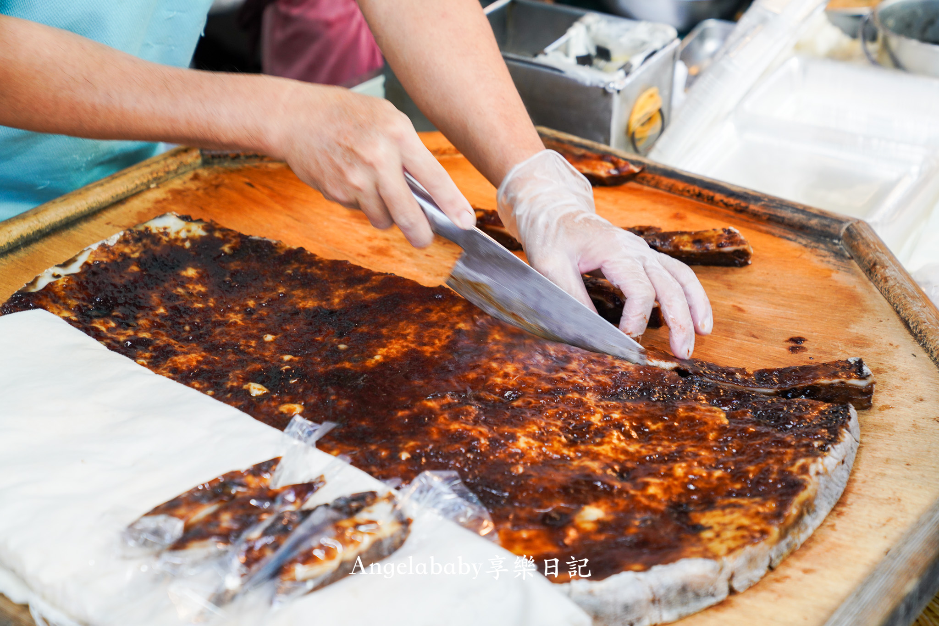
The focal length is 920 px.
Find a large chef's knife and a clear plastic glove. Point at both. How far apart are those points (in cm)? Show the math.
Large chef's knife: pixel (521, 289), depth ≈ 59.7 cm
Clear plastic glove: pixel (597, 246), depth ≈ 63.9 cm
Difference across the image ≈ 6.3 cm
Depth difference = 63.9 - 59.7 = 4.2 cm
Total distance = √(difference across the image² + depth difference²) = √(6.3² + 4.2²) = 7.6 cm
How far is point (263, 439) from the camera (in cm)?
51.6
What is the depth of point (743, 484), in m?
0.507
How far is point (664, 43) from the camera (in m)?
0.926
